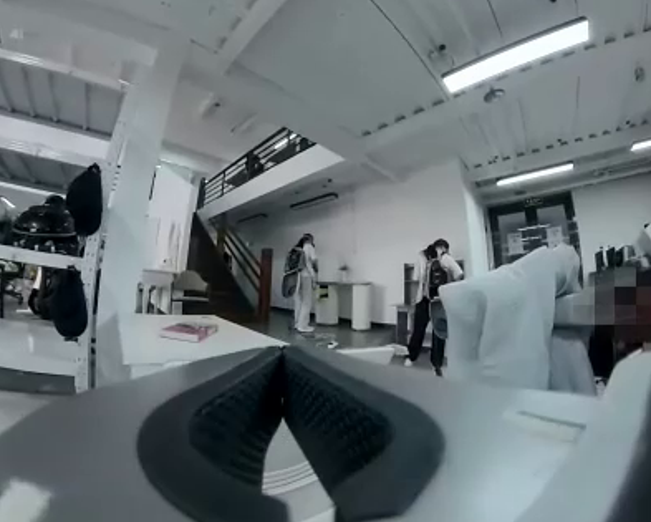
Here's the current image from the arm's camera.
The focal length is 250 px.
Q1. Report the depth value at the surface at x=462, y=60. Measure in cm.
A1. Close to 174.8 cm.

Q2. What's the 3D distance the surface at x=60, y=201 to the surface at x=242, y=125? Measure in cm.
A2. Looks like 655.7 cm.

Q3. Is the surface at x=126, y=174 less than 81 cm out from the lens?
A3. No.

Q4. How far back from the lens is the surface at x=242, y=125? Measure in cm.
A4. Depth: 637.1 cm.

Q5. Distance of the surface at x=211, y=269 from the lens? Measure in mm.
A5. 4929 mm.

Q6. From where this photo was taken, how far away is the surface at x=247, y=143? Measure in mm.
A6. The camera is 6599 mm from the surface at x=247, y=143.

